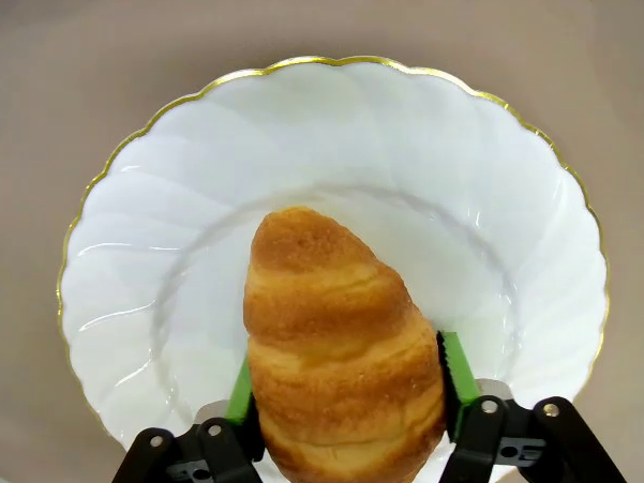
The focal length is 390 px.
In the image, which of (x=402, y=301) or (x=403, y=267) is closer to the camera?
(x=402, y=301)

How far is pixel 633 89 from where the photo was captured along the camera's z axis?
111 millimetres

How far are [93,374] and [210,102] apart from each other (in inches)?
4.83

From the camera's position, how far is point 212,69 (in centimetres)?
11.3

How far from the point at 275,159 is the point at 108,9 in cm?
8.3

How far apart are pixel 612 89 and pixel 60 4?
8.30 inches

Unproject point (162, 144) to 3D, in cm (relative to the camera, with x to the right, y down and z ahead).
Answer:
(-4.8, -2.9, 10.8)

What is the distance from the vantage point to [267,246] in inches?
4.04

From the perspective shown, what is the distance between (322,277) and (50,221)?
0.12m

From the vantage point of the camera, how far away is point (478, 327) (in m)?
0.14

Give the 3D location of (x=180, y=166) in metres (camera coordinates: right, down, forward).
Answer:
(-0.043, -0.023, 0.112)

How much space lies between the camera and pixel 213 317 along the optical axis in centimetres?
13.6

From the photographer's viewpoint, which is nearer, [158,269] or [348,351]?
[348,351]

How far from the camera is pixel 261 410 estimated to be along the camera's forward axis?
0.349ft

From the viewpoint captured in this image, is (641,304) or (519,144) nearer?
(519,144)

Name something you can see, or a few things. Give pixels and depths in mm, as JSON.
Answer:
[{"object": "bread", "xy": [342, 364], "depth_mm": 97}, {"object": "plate", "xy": [492, 204], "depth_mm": 117}]

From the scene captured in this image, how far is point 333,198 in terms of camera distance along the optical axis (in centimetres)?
11.9

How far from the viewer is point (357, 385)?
0.316 ft
